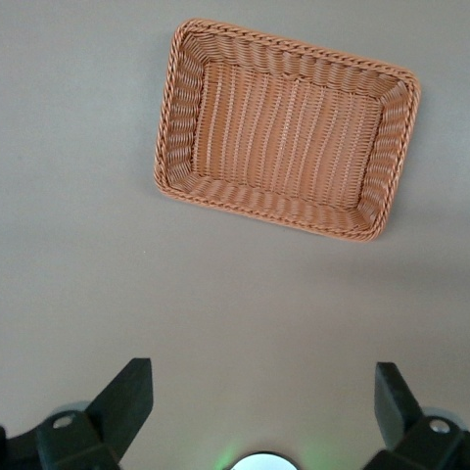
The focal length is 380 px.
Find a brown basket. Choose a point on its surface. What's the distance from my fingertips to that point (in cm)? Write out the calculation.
Where the fingertips would meet: at (264, 382), depth ≈ 16.4 cm
Brown basket: at (172, 127), depth ≈ 54.5 cm
Ahead = object depth - fingertip depth = 54.5 - 16.4 = 38.1 cm
Right of the fingertips ≈ -15.6 cm
Down from the fingertips ≈ -22.3 cm
Total distance = √(ahead² + right² + down²) = √(38.1² + (-15.6)² + (-22.3)²) = 46.8 cm
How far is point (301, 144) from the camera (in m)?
0.586
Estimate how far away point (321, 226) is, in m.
0.560
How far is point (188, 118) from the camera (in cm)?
57.0
